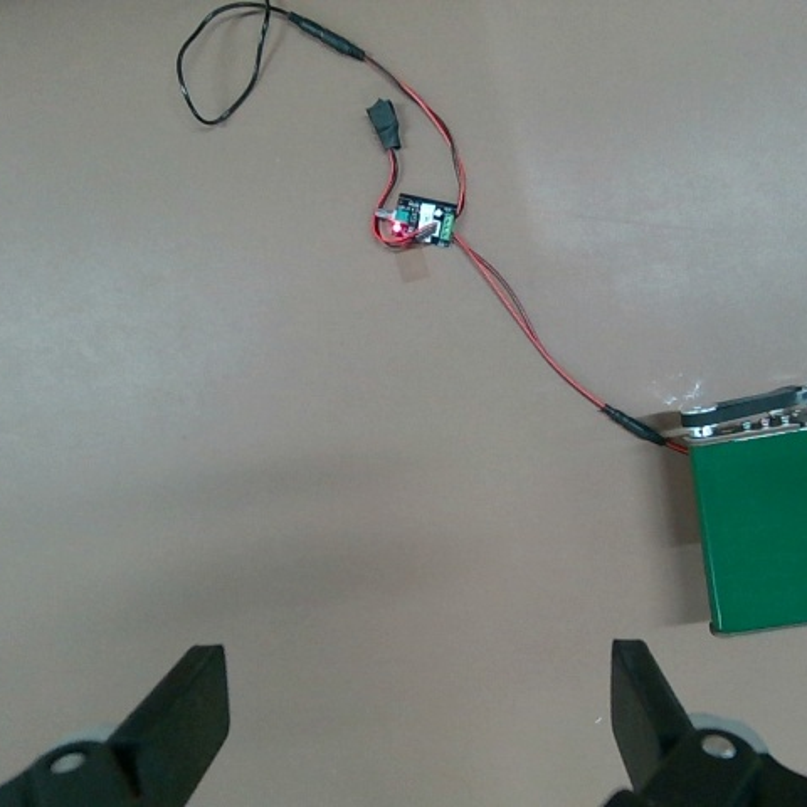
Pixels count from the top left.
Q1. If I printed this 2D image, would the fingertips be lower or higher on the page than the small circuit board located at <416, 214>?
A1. lower

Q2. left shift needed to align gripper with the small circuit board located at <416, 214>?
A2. yes

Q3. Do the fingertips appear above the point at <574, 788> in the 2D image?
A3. yes

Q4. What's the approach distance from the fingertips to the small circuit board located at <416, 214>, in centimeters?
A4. 38

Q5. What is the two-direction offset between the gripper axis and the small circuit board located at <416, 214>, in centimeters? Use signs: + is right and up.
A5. (-3, 19)

